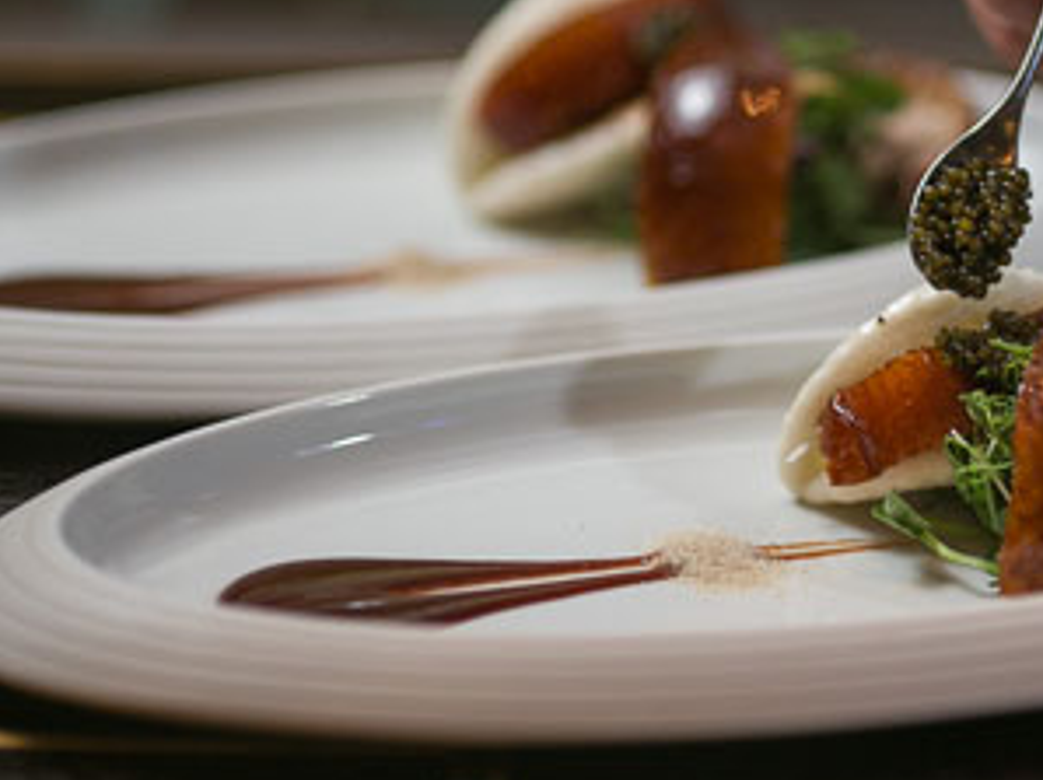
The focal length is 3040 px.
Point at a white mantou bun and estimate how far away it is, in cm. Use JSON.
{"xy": [873, 355], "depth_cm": 59.8}
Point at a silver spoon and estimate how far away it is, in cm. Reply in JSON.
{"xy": [992, 148], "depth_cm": 62.8}
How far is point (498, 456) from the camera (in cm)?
60.6
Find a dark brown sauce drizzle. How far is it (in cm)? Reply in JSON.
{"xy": [467, 582], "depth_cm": 55.0}
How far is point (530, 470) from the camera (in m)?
0.60
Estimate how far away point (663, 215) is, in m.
0.73
